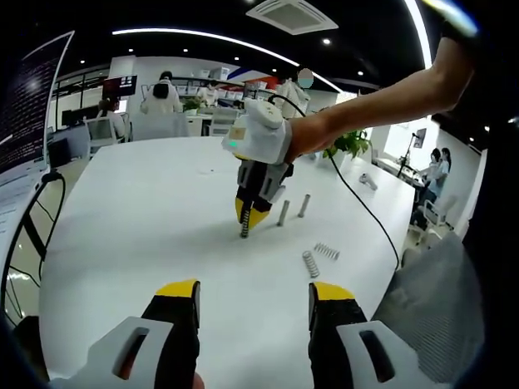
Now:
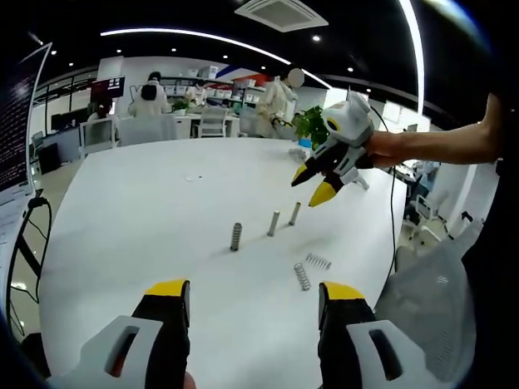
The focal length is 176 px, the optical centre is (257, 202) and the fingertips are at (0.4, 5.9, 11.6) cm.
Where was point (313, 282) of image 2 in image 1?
[321, 270]
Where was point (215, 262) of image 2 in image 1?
[224, 250]
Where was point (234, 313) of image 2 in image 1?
[241, 300]
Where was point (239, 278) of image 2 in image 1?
[247, 264]
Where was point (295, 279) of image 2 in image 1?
[304, 267]
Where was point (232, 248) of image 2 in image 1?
[242, 234]
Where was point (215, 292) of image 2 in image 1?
[222, 278]
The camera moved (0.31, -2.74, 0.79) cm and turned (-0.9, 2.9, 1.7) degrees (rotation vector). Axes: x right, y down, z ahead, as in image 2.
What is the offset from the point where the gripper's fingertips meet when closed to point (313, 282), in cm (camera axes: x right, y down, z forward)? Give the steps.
Match in image 1: (321, 270)
Lens distortion: too large to triangulate
Depth ~ 27.4 cm
Right of the camera ~ 9.7 cm
Down from the camera ~ 13.9 cm
From the fingertips = (right, down, depth) - fingertips = (9.7, 13.9, 27.4) - (0.4, 5.9, 11.6) = (9.3, 8.0, 15.8) cm
Would closing now pinch that exact spot? no
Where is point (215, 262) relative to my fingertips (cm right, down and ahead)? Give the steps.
Match in image 1: (224, 250)
Lens distortion: too large to triangulate
Depth ~ 28.1 cm
Right of the camera ~ -7.2 cm
Down from the camera ~ 10.1 cm
From the fingertips = (right, down, depth) - fingertips = (-7.2, 10.1, 28.1) - (0.4, 5.9, 11.6) = (-7.6, 4.2, 16.5) cm
Would closing now pinch that exact spot? no
